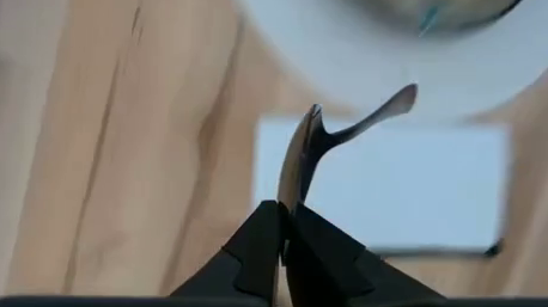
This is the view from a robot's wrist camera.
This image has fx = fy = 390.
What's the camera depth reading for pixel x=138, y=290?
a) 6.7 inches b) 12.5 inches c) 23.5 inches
b
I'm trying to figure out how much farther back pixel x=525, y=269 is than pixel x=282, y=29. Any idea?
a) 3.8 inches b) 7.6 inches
a
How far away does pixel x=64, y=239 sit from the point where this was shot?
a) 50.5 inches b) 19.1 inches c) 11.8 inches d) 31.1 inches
c
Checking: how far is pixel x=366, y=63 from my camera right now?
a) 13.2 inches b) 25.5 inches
a
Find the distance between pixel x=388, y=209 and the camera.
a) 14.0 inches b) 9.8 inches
a
